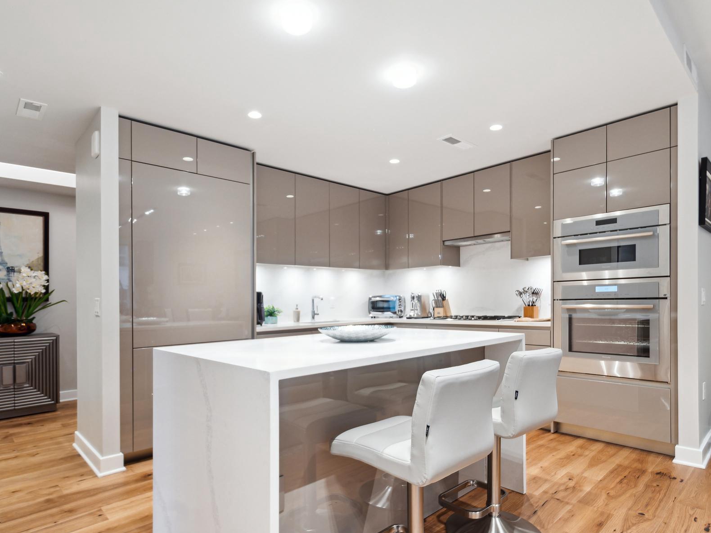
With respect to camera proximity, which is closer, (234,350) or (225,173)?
(234,350)

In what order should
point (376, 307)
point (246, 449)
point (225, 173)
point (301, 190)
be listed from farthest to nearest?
1. point (376, 307)
2. point (301, 190)
3. point (225, 173)
4. point (246, 449)

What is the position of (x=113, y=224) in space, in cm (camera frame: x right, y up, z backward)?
(-163, 28, -295)

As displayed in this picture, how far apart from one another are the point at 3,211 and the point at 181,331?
305cm

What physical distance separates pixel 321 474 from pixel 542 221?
10.5 feet

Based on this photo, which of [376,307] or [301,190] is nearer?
[301,190]

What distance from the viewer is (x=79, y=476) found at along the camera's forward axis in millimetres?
2803

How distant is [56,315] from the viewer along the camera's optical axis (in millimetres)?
4916

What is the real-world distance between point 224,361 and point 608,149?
10.7 feet

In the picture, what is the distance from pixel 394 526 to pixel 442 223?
3426 mm

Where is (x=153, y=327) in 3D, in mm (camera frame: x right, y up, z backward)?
(-1448, -438, -3124)

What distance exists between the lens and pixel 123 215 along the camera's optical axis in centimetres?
301

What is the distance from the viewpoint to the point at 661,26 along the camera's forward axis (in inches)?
89.9

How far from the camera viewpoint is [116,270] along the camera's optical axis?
116 inches

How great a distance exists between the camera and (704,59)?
301cm

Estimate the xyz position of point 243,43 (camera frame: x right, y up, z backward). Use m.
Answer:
(-0.57, 1.12, -2.26)

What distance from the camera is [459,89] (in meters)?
2.86

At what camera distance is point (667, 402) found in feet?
10.6

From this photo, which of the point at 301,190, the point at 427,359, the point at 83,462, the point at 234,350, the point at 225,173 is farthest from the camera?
the point at 301,190

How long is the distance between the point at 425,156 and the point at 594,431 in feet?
8.69

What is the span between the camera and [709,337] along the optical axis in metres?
3.48

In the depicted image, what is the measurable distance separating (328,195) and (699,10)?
10.6ft

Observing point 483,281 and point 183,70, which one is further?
point 483,281
